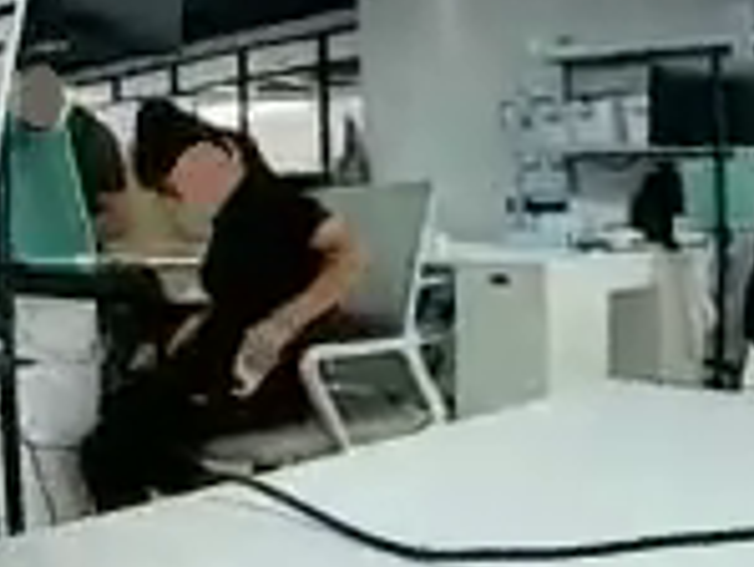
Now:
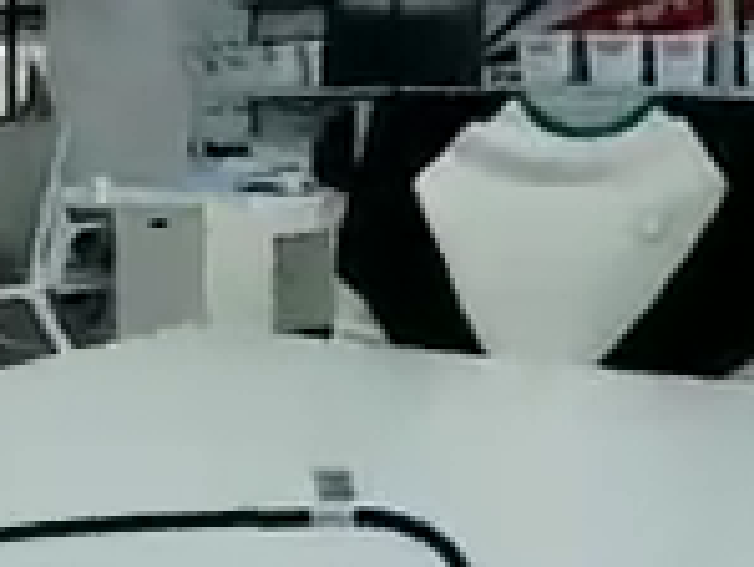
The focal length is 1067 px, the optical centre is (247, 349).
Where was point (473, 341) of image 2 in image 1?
out of view
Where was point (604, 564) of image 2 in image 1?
out of view
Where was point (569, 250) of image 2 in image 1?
out of view
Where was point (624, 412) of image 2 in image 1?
out of view
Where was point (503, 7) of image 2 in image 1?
out of view
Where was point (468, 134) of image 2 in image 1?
out of view
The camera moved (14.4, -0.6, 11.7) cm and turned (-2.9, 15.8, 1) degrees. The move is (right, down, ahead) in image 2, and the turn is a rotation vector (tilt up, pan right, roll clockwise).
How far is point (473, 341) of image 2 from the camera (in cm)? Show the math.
In image 1: out of view, so can't triangulate
Depth ≈ 102.7 cm
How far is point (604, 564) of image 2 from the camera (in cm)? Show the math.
In image 1: out of view, so can't triangulate
Depth ≈ 46.4 cm
